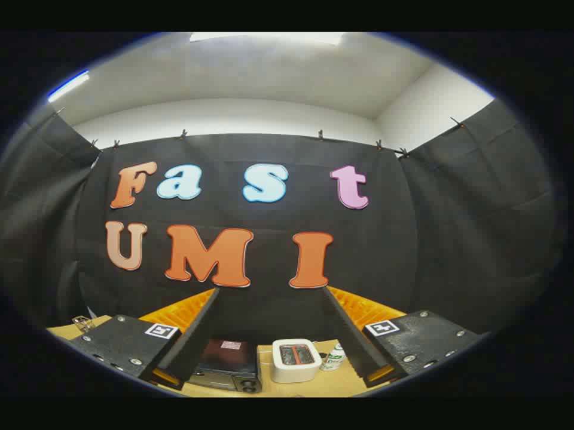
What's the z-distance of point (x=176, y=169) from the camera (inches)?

Point (x=176, y=169) sits about 28 in away.

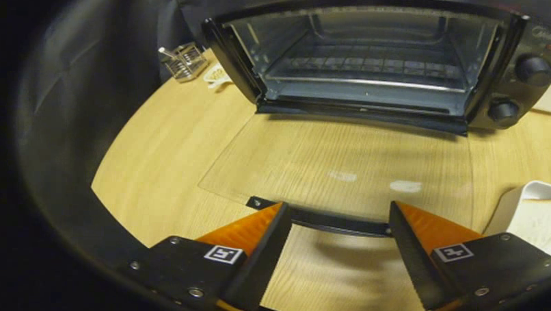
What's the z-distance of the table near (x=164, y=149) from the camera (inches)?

The table near (x=164, y=149) sits about 17 in away.

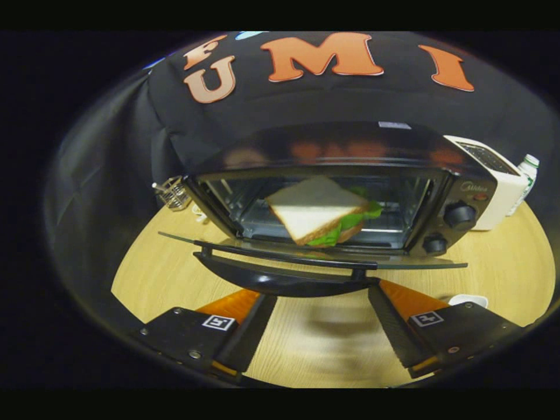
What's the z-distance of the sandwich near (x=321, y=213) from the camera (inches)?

The sandwich near (x=321, y=213) sits about 10 in away.

